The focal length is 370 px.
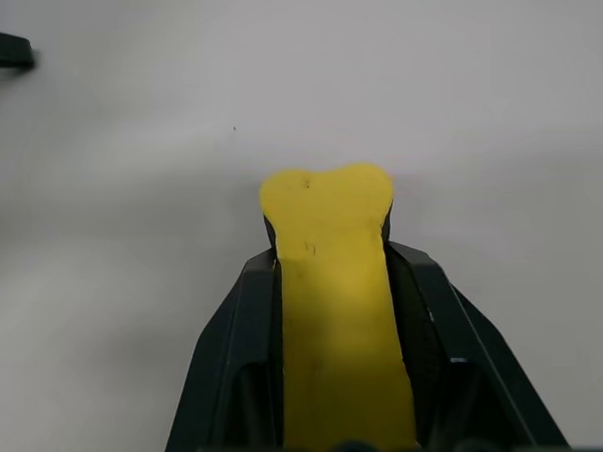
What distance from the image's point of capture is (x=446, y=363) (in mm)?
60

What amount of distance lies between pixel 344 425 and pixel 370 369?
12 mm

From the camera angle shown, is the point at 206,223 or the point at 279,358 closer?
the point at 279,358

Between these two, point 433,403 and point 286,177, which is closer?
point 433,403

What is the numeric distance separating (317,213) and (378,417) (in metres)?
0.05

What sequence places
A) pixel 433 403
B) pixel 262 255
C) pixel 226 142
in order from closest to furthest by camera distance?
1. pixel 433 403
2. pixel 262 255
3. pixel 226 142

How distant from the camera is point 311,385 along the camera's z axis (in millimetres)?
74

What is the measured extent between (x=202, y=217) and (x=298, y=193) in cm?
3.9

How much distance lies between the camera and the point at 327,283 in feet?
0.28

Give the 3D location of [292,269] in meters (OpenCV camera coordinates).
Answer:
(-0.001, 0.010, 0.086)

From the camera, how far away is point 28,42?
159 millimetres

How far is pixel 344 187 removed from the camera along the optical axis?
9.8cm

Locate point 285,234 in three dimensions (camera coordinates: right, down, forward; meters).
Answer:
(-0.003, 0.002, 0.091)

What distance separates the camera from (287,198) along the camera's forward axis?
0.10 meters

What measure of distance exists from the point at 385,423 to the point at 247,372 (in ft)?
0.10

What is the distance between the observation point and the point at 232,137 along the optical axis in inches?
5.36

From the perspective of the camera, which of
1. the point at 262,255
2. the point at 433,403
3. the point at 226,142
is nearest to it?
the point at 433,403

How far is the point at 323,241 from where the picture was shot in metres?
0.09

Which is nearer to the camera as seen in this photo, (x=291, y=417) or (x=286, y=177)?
(x=291, y=417)

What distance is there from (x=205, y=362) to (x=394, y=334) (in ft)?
0.13

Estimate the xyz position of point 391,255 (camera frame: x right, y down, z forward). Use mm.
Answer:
(23, 7, 89)

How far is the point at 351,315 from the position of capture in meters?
0.08
